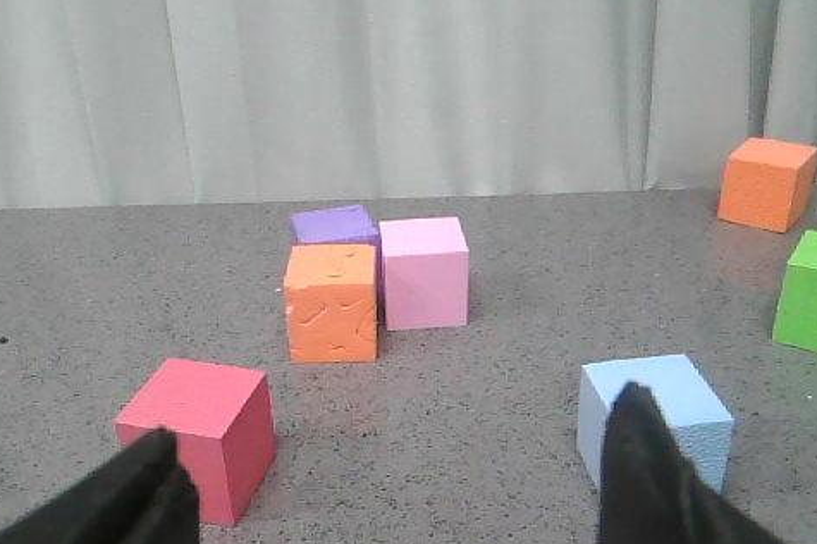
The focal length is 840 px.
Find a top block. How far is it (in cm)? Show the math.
Pixel: (767, 174)
Endpoints: (724, 175), (810, 192)
Apparent size = √((810 - 724)² + (192 - 175)²) = 88 px
Actual size ≈ 7.7 cm
Distance = focal length × actual size / apparent size = 840 × 7.7 / 88 = 73.5 cm
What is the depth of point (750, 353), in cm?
57.8
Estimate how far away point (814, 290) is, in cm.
56.0
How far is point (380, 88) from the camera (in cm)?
78.6
